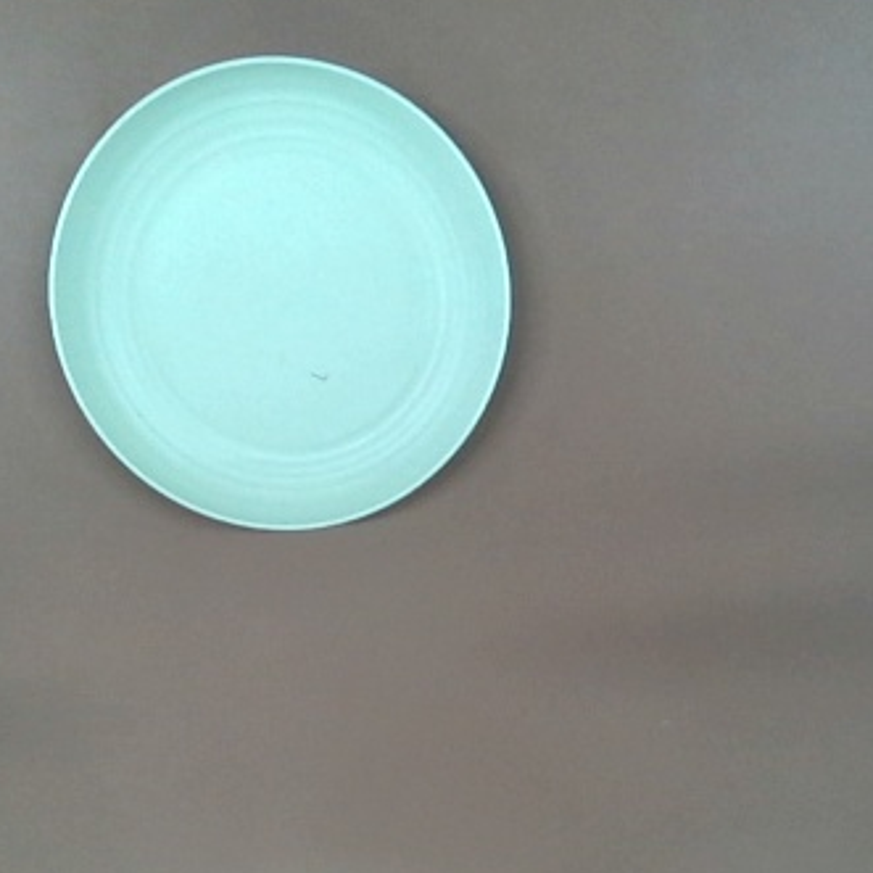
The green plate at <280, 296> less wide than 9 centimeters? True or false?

false

